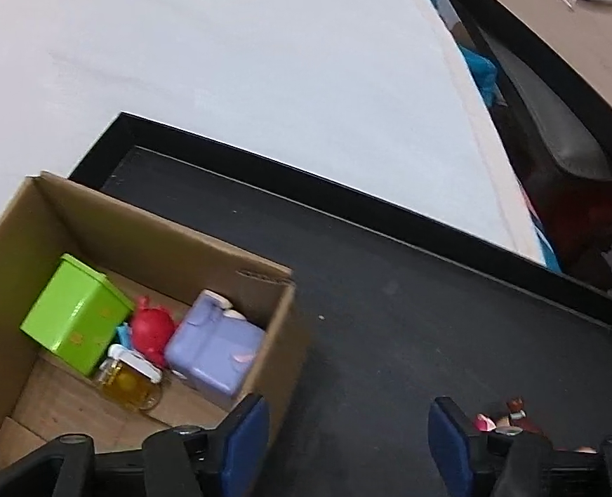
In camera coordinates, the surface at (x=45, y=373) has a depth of 29.4cm.
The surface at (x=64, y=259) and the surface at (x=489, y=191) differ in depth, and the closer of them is the surface at (x=64, y=259).
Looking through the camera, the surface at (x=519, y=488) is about 6.9cm away.
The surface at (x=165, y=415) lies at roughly 28.2cm from the camera.
